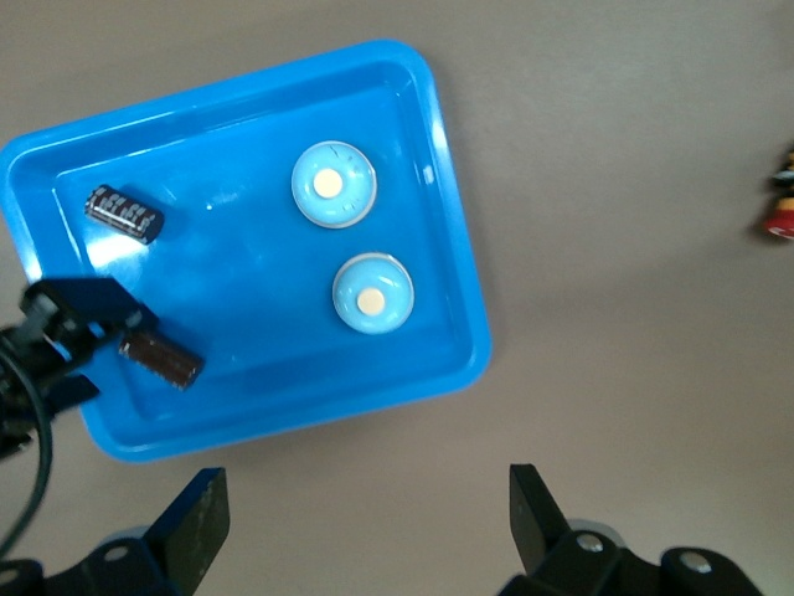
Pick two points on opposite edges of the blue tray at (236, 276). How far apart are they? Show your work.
Physical size ~ 26.1 cm
Opposite edges: (203, 87), (291, 429)
Size in pixels = sqrt((291 - 203)**2 + (429 - 87)**2) = 353 px
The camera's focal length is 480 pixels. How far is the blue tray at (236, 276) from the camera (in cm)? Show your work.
Distance from the camera = focal length * physical size / size in pixels = 480 * 26.1 / 353 = 35.5 cm
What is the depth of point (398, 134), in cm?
36.7
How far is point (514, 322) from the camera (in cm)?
39.6
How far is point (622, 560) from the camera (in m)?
0.10
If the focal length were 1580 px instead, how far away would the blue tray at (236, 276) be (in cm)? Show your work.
Distance from the camera = focal length * physical size / size in pixels = 1580 * 26.1 / 353 = 116.8 cm
